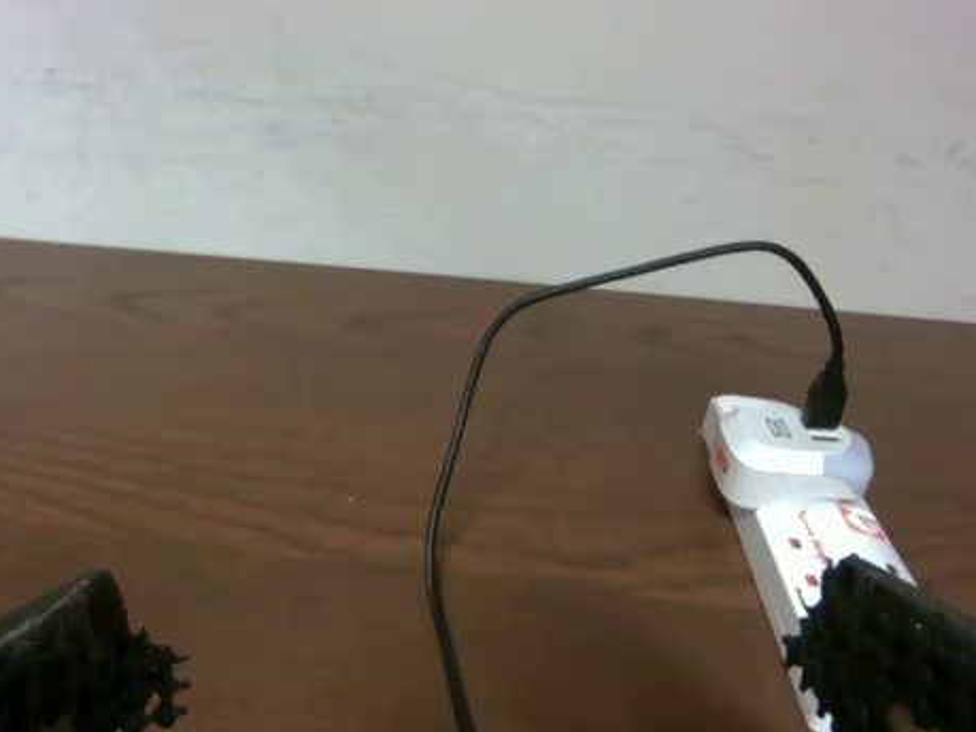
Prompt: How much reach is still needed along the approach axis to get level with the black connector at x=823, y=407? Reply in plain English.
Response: The gripper's remaining advance to be level with the black connector at x=823, y=407 is 8.9 inches.

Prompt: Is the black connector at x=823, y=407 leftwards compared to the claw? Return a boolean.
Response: False

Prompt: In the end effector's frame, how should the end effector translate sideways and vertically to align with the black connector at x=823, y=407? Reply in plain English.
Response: The sideways and vertical offset from the gripper's axis to the black connector at x=823, y=407 is 6.9 inches to the right and 3.1 inches down.

